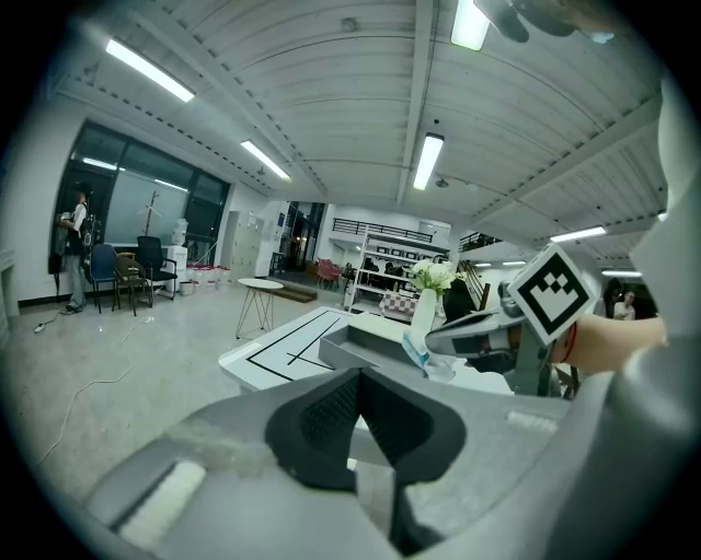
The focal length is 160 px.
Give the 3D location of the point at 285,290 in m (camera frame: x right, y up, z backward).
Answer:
(-1.621, -0.235, -3.849)

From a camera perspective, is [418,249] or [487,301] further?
[487,301]

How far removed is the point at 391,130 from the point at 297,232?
11.890 feet

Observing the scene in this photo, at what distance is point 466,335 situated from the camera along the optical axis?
0.173m

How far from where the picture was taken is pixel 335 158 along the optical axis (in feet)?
7.846

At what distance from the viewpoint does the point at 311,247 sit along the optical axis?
4855mm

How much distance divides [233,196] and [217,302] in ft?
8.486

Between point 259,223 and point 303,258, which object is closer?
point 259,223

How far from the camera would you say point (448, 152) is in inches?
65.57

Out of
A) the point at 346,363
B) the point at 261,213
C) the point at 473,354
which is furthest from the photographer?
the point at 261,213

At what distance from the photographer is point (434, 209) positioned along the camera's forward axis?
336.2 centimetres

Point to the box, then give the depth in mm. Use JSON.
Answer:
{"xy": [357, 347], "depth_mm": 432}

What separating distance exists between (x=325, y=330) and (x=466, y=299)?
8.726 ft

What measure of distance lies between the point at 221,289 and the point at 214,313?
138.3 cm

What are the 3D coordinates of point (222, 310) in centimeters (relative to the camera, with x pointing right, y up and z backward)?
(-197.7, -45.1, -213.6)

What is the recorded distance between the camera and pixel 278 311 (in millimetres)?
2690

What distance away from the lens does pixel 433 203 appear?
10.740 feet

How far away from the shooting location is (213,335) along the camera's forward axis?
1466mm
